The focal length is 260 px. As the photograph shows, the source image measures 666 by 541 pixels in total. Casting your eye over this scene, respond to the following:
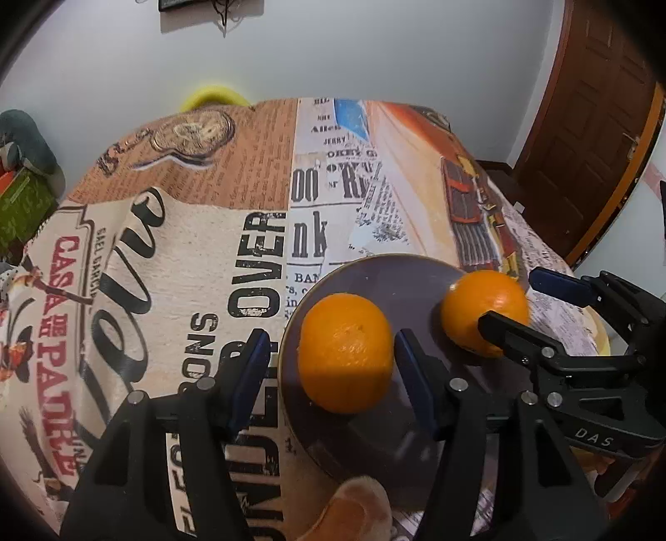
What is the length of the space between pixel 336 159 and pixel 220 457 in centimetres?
32.0

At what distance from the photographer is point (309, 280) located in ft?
0.697

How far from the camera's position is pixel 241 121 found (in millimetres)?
328

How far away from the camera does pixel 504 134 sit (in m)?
1.420

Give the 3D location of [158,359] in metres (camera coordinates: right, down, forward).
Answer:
(-0.128, 0.067, 0.146)

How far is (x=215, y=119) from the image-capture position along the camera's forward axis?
317 mm

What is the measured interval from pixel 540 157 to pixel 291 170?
202.9cm

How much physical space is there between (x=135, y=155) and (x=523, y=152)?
7.440ft

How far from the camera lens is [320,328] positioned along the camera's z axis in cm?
10.7

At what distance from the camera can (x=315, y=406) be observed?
132 mm

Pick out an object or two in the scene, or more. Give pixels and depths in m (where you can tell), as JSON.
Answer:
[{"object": "wooden door", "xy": [591, 125]}, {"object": "tablecloth", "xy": [200, 233], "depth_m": 0.222}, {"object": "dark round plate", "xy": [375, 279], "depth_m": 0.198}]

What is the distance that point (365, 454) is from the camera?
0.387ft

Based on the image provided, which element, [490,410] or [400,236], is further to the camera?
[400,236]

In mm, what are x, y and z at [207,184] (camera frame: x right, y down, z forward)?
(-143, -96, 255)

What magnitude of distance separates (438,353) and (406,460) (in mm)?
82

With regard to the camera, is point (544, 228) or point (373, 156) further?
point (544, 228)

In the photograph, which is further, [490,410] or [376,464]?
[376,464]

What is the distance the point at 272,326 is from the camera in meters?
0.177
